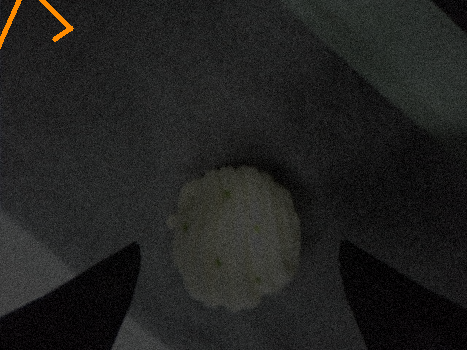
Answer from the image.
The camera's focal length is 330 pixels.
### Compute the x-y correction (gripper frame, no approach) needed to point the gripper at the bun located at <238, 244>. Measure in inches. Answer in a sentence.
The gripper is lined up with the bun located at <238, 244> once it moves 0.1 inches left and 0.2 inches up.

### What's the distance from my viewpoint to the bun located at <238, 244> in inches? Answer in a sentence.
The distance from the camera to the bun located at <238, 244> is 4.7 inches.

